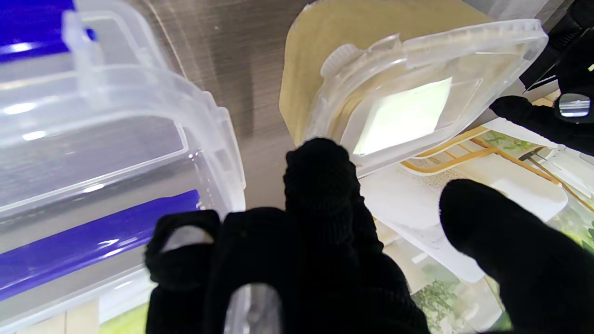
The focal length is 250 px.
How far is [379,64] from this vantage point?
0.109m

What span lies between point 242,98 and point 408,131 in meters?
0.120

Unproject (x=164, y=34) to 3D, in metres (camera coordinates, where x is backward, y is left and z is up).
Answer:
(-0.112, 0.062, 0.058)

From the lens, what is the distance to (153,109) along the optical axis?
65 millimetres

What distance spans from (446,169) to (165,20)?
48.9 centimetres

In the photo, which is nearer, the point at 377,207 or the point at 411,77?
the point at 411,77

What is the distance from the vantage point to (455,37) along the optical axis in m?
0.120

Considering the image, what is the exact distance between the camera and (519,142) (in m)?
0.534

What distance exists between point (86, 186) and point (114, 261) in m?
0.052

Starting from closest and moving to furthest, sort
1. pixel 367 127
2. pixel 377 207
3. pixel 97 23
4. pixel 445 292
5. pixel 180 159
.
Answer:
pixel 97 23 → pixel 367 127 → pixel 180 159 → pixel 445 292 → pixel 377 207

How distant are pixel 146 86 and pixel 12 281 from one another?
0.568ft

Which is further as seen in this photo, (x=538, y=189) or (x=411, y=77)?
(x=538, y=189)

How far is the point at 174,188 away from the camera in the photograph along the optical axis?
184 mm

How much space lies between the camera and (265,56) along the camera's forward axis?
0.147 meters

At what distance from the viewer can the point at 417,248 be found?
36.2 cm

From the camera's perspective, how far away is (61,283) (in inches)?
5.85

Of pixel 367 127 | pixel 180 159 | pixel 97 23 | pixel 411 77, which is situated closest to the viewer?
pixel 97 23

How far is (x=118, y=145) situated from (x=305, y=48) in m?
0.125

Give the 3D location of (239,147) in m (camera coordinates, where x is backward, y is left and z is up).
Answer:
(-0.207, 0.052, 0.014)

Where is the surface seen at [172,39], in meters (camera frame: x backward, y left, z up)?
(-0.116, 0.060, 0.058)

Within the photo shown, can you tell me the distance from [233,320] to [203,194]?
0.146 m

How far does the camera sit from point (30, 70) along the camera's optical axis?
0.061 meters
